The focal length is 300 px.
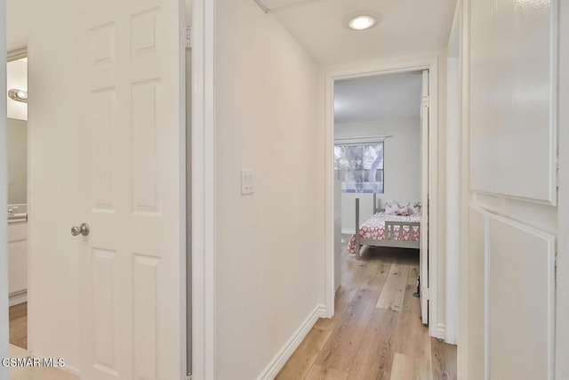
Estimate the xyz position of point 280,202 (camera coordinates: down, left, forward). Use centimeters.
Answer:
(8, 3, 194)

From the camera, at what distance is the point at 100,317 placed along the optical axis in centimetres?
151

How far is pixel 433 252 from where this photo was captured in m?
2.31

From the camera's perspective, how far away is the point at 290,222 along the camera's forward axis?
6.86 feet

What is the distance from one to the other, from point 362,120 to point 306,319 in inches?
186

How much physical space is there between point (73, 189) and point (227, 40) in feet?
4.28

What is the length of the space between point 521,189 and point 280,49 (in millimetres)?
1678

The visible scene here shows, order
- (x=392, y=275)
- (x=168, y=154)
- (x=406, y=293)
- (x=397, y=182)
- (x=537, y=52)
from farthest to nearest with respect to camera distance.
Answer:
(x=397, y=182) → (x=392, y=275) → (x=406, y=293) → (x=168, y=154) → (x=537, y=52)

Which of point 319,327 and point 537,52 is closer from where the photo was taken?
point 537,52

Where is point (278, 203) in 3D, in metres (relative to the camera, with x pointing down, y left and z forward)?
(0.09, 0.04, 1.91)

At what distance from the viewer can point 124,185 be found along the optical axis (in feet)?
4.66

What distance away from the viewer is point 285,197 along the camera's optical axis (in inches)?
79.1

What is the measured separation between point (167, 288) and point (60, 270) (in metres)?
1.05

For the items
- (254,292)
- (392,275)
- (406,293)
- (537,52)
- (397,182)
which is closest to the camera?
(537,52)

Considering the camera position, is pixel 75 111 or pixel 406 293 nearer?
pixel 75 111

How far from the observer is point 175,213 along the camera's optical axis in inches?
51.1

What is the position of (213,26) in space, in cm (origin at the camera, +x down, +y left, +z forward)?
(-71, 31, 129)

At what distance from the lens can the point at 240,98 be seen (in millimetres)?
1508

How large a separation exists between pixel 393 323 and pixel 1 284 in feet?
8.55

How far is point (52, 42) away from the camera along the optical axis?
6.12ft

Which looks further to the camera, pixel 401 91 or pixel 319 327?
pixel 401 91

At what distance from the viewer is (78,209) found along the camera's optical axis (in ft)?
5.38

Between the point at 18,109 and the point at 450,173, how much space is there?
4.11 meters
